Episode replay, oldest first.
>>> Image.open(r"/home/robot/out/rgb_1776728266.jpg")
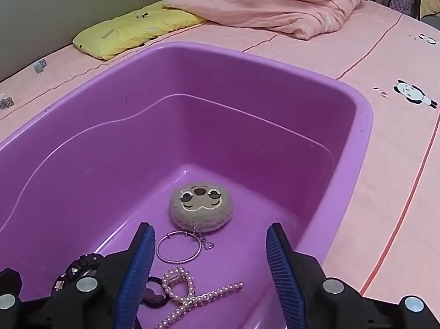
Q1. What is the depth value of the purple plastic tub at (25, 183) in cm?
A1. 23.2

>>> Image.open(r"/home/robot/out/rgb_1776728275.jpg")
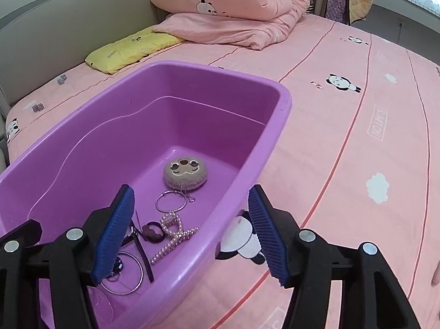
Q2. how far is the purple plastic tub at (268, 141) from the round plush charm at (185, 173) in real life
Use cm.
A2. 20.0

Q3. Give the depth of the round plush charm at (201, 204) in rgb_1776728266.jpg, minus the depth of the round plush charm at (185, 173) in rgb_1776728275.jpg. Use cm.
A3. -5.4

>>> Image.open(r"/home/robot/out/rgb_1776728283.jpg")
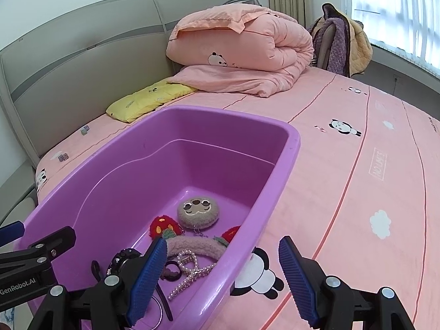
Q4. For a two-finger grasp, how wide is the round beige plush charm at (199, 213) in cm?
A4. 7.6

